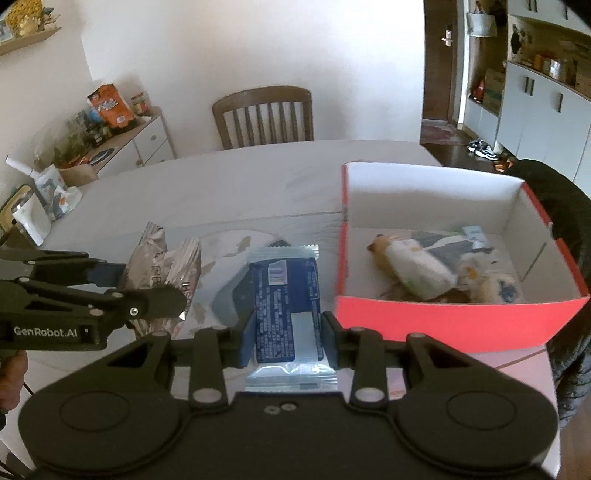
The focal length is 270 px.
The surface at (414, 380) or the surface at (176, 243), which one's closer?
The surface at (414, 380) is closer.
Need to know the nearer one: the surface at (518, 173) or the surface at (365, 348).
The surface at (365, 348) sits closer.
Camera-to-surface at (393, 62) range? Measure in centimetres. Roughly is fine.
97 centimeters or so.
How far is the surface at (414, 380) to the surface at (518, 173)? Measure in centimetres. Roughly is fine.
roughly 257 centimeters
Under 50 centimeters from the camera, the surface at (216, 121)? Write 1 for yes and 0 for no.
0
